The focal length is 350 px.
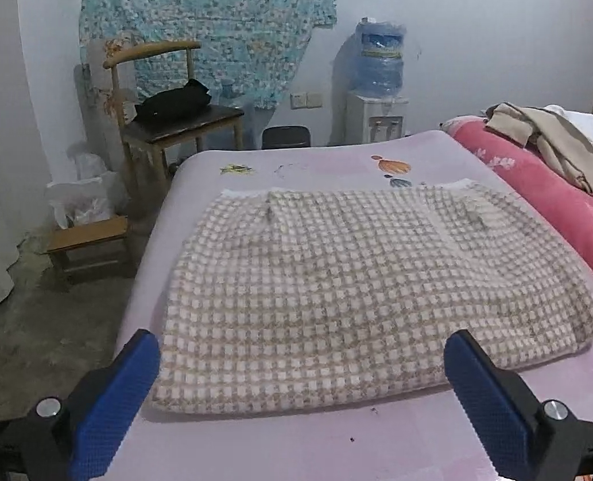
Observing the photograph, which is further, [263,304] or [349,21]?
[349,21]

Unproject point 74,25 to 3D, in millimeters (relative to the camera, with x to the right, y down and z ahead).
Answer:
(-1165, -1127, 1326)

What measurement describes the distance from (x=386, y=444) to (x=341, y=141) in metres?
1.93

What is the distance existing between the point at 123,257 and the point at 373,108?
1364 millimetres

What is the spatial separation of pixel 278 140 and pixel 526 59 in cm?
180.7

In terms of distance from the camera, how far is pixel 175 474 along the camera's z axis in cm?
21.4

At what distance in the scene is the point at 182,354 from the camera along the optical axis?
0.901 feet

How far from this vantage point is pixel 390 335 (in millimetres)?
286

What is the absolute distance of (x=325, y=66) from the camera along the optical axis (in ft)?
5.74

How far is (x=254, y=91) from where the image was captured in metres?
1.74

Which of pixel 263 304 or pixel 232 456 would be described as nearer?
pixel 232 456

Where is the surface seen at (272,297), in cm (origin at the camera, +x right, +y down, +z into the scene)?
(-2.2, 5.3, 32.1)

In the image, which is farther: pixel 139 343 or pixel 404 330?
pixel 404 330

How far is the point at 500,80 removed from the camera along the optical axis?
1.86 metres

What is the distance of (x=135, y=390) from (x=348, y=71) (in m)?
1.98

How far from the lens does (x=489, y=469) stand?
0.20 meters

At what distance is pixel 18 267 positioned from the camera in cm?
115.8

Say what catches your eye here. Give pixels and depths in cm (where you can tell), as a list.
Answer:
- small stool (90, 248)
- wooden chair (177, 128): 114.6 cm
- water dispenser (378, 82)
- pink table (297, 477): 21.6 cm
